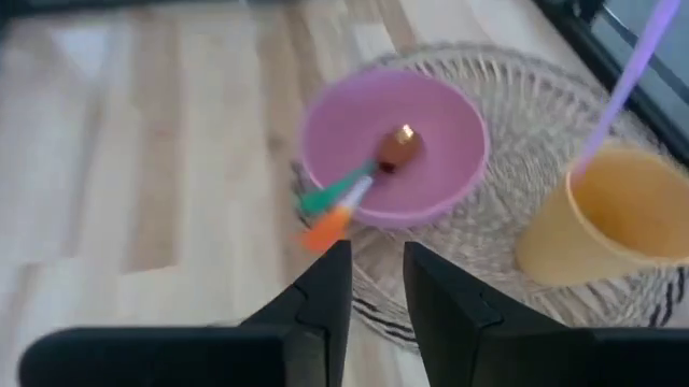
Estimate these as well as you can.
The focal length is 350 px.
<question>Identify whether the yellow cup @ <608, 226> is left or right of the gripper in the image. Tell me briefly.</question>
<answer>I'd say right.</answer>
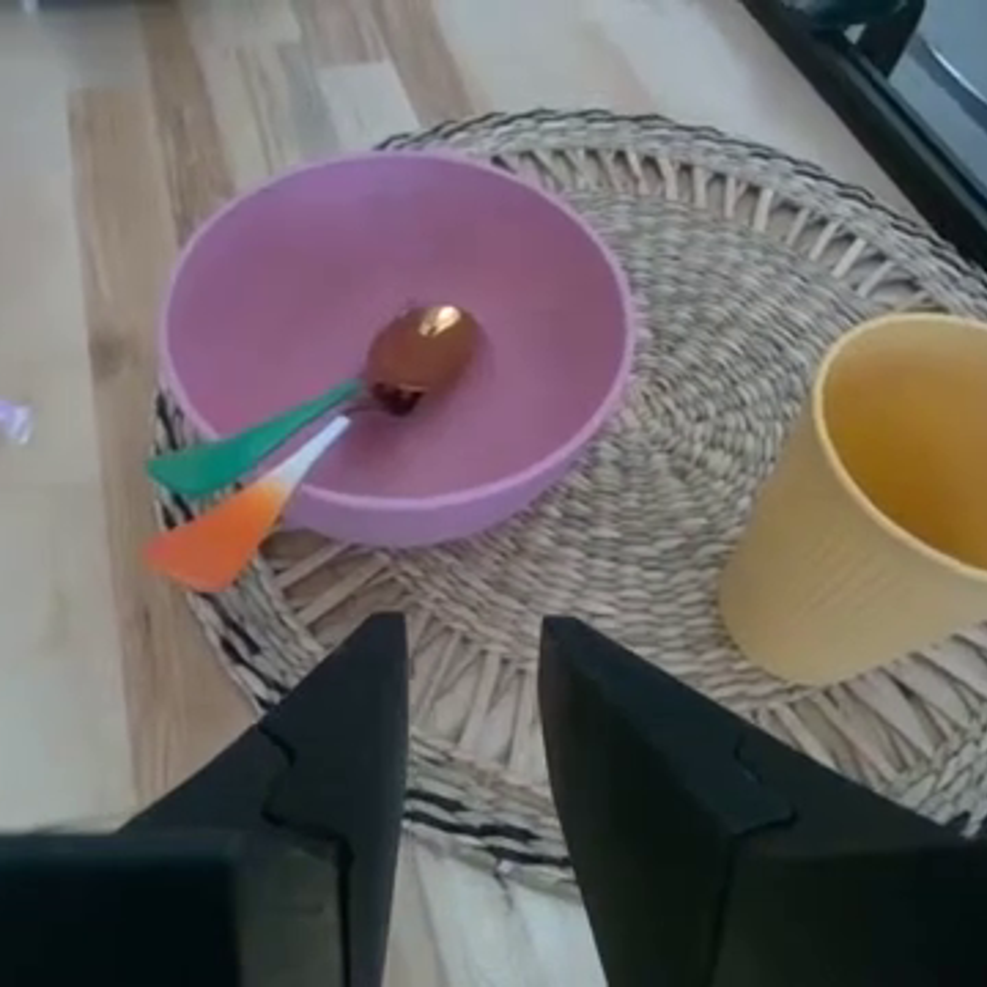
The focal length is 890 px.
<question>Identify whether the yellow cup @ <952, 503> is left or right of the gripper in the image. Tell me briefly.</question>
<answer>I'd say right.</answer>
